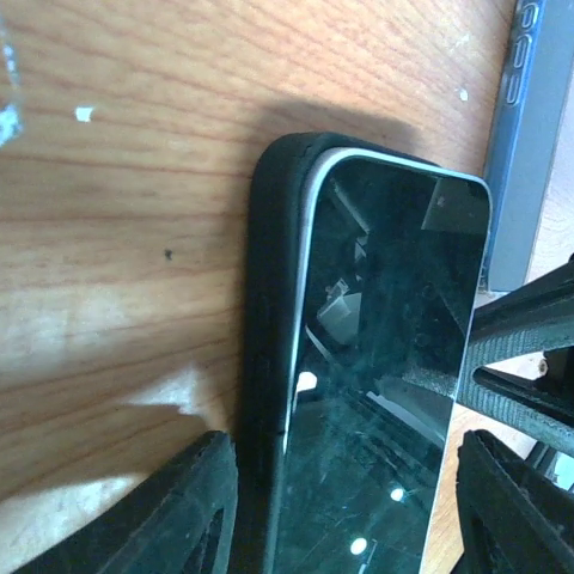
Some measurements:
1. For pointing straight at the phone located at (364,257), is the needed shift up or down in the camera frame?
Up
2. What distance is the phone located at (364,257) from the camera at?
10.1 centimeters
